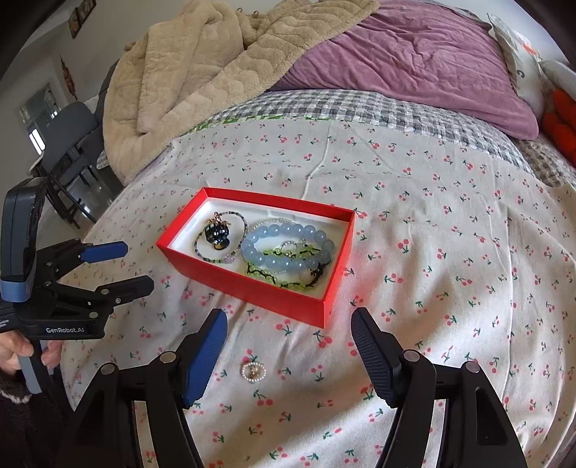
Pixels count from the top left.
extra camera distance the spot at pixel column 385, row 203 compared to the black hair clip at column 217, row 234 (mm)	46
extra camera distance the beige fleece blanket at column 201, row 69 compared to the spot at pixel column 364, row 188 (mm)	336
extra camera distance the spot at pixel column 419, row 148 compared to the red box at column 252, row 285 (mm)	124
